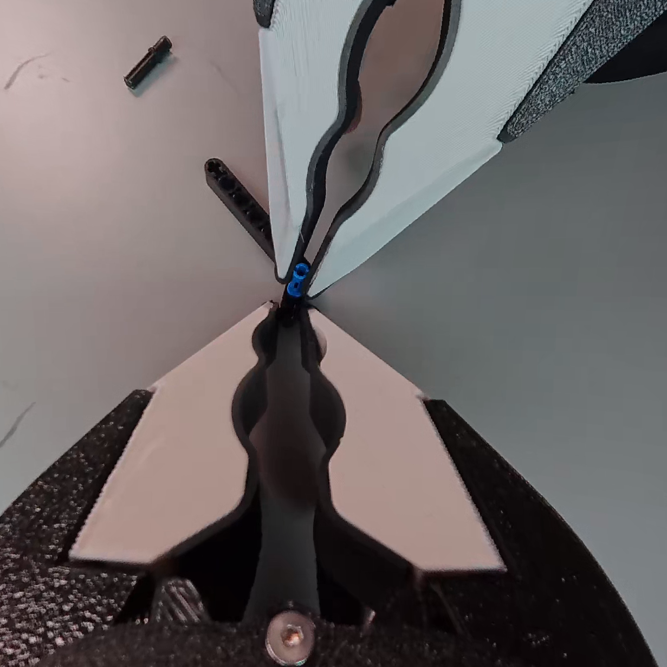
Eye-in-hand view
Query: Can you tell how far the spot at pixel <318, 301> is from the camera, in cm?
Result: 15.8 cm
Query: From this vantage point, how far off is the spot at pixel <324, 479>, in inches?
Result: 3.0 in
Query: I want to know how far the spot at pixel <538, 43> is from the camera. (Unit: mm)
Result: 98 mm
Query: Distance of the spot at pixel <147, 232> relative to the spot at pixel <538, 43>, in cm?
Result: 12.3 cm
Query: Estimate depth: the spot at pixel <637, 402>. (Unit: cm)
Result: 17.2 cm
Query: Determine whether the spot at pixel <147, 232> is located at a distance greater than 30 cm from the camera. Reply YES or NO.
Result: NO
